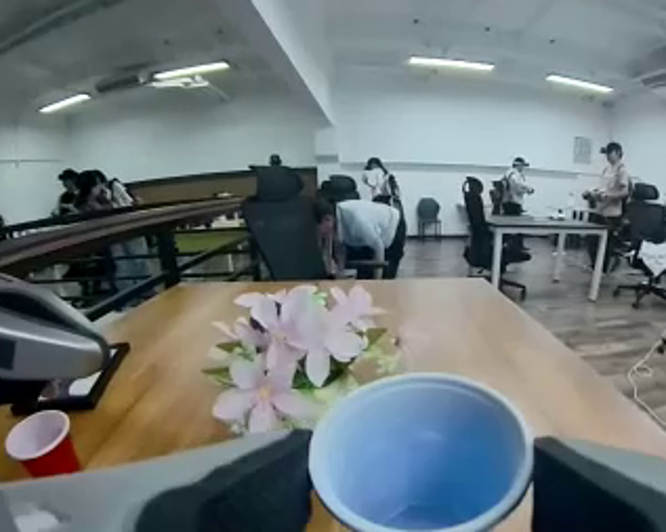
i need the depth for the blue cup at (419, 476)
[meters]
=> 0.108
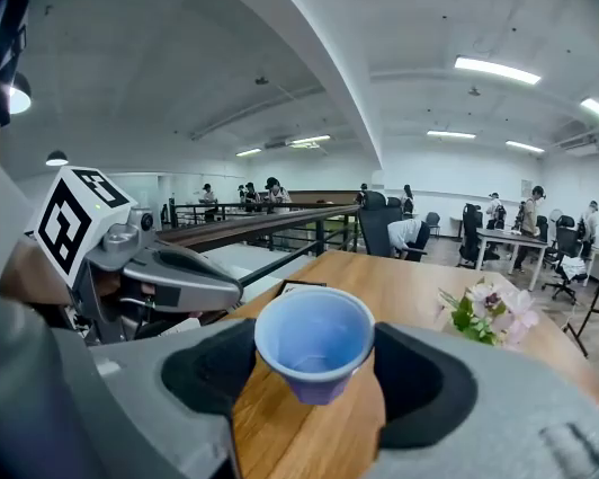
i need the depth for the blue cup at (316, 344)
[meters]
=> 0.115
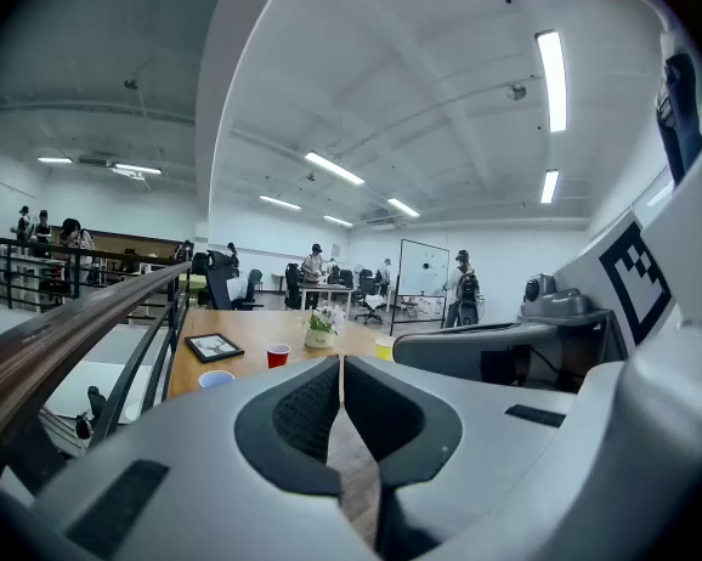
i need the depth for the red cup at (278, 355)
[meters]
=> 0.506
